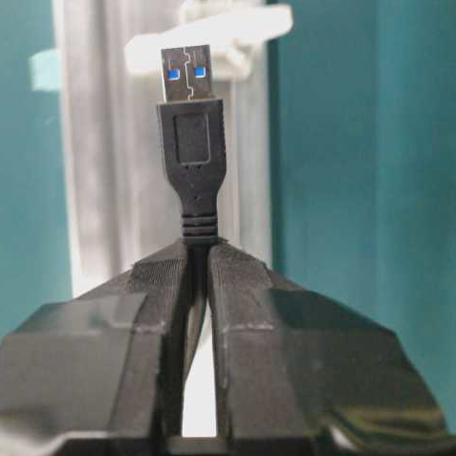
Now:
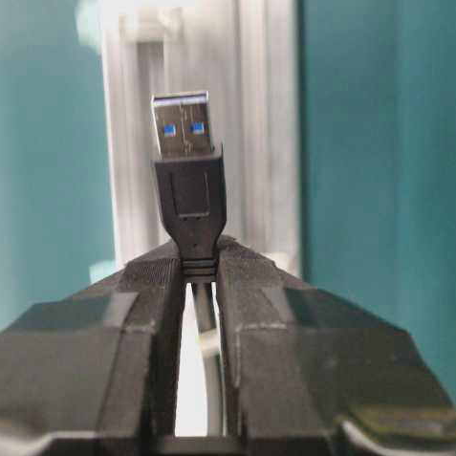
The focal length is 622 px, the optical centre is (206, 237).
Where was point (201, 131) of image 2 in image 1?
moved
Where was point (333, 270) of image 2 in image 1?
[299, 69]
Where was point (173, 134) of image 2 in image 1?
moved
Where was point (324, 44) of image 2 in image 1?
out of view
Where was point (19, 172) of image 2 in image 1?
out of view
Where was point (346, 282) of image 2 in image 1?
[315, 84]
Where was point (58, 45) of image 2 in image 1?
out of view
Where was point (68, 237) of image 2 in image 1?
[1, 25]
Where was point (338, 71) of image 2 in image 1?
out of view
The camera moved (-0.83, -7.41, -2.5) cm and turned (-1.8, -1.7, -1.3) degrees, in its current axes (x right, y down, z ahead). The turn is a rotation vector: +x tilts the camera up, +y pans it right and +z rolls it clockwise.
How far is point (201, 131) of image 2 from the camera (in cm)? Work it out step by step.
Same point in image 1: it moved, so can't triangulate
Depth ~ 14.3 cm
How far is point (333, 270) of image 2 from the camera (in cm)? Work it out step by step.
Same point in image 1: (299, 69)
Lens distortion: small
Without the rotation = (299, 69) rotated by (1.8, 1.7, 1.3) degrees = (323, 49)
Shift in y = 49 - 270 = -221 px
Pixels from centre = 49 - 237 = -188 px
Depth = (focal length * move down - pixels from centre * move ahead) / shift = (622 * (-7.41) - (-188) * (-2.5)) / (-221) = (-4609.02 - 470) / (-221) = -5079.02 / (-221) = 23.0 cm
